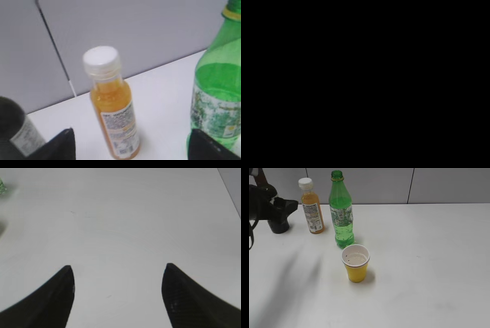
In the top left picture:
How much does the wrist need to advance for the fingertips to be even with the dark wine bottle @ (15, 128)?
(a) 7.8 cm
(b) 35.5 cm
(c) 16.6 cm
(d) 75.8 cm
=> (a)
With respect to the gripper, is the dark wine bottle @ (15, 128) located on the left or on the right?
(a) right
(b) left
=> (b)
